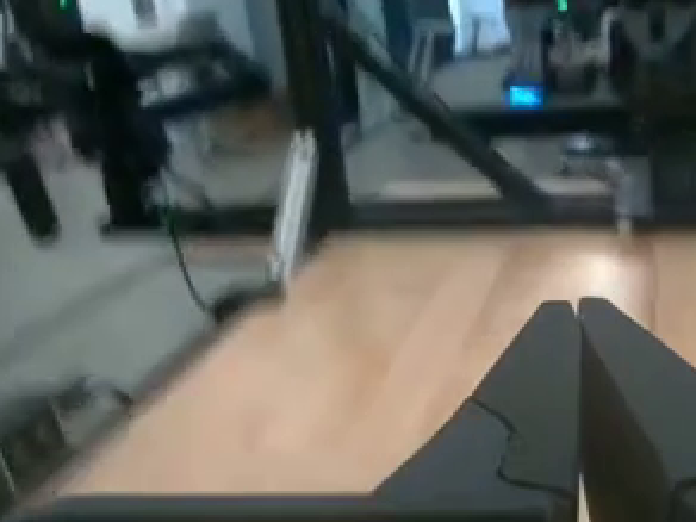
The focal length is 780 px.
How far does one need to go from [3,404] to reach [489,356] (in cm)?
28.5

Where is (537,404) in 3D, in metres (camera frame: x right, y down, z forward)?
(0.018, 0.014, 0.072)

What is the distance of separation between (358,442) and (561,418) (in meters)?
0.406

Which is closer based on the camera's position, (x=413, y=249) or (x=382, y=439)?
(x=382, y=439)

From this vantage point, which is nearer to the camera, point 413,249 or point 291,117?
point 413,249

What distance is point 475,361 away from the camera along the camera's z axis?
1.731 feet

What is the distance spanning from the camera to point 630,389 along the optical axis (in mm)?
75

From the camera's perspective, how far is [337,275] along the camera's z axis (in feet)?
2.372

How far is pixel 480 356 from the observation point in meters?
0.534

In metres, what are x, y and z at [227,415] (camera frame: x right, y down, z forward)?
(-0.072, 0.096, 0.521)

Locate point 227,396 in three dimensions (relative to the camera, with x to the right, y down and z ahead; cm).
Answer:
(-7.5, 8.8, 54.5)

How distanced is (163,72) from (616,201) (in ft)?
1.626

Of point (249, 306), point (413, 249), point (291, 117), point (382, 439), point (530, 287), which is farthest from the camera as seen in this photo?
point (291, 117)

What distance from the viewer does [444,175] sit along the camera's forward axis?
89.8cm

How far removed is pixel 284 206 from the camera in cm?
77.4

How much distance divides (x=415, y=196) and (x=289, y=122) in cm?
15.8

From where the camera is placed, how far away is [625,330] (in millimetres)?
90

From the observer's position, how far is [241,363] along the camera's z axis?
1.925ft

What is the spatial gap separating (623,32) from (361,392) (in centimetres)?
31.2

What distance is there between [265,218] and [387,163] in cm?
14.8

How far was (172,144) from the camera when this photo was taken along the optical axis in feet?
2.938

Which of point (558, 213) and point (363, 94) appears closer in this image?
point (558, 213)

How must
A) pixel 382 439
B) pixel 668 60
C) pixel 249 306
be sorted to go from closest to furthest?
pixel 382 439 → pixel 668 60 → pixel 249 306
